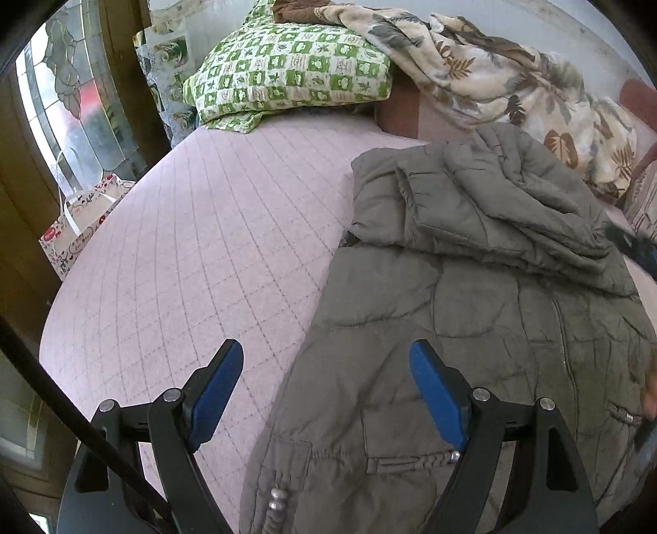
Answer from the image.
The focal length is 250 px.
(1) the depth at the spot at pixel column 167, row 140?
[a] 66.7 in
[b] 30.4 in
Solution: [b] 30.4 in
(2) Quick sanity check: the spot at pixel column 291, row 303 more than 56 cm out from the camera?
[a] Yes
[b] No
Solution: [b] No
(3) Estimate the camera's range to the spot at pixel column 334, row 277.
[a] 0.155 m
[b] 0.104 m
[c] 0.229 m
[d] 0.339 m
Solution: [c] 0.229 m
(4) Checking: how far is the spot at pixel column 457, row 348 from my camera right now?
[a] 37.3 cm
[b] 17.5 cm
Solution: [b] 17.5 cm
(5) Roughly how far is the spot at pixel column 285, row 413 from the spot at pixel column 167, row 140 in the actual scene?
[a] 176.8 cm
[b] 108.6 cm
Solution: [b] 108.6 cm
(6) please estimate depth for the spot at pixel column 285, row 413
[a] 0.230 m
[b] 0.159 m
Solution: [b] 0.159 m
